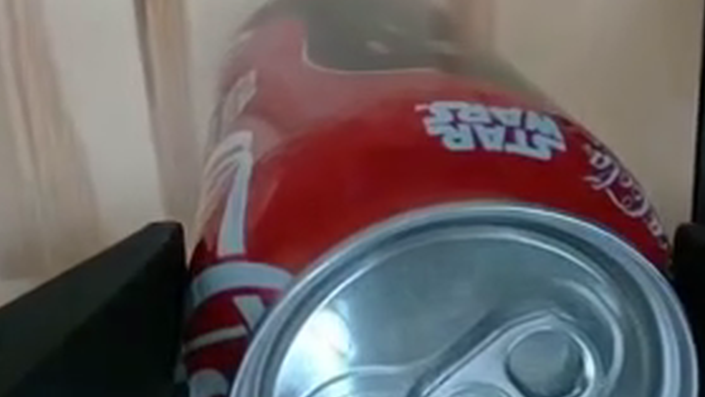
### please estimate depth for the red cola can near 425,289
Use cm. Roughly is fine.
9 centimetres

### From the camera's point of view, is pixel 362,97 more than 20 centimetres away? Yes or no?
no

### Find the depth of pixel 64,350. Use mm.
73 millimetres

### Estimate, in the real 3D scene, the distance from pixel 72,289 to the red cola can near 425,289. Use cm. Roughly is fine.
4 centimetres

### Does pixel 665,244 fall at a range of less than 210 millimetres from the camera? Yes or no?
yes

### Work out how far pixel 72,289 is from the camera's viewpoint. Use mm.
85 millimetres

